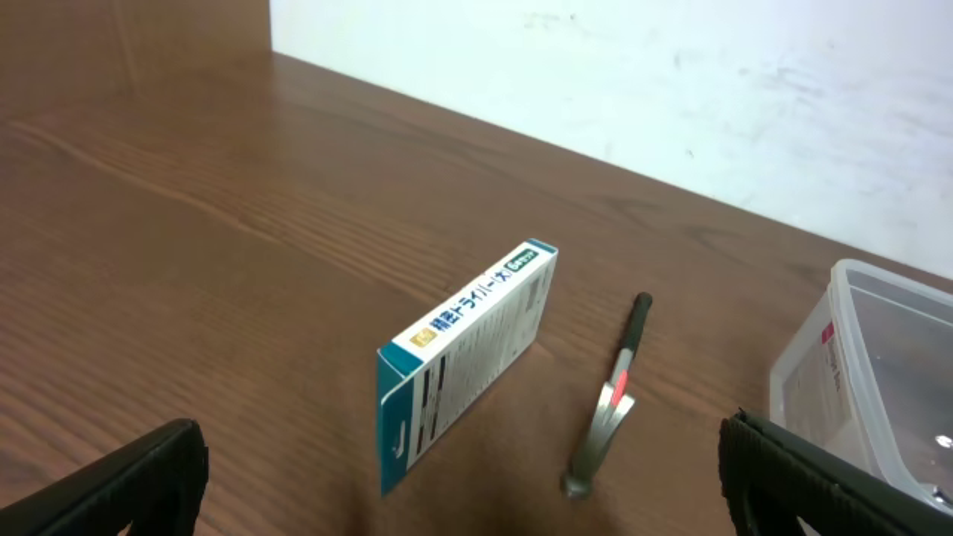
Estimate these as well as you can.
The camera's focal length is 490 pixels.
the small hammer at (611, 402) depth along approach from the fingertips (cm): 13.4
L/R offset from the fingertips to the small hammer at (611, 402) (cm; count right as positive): 7.2
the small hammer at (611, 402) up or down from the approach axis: down
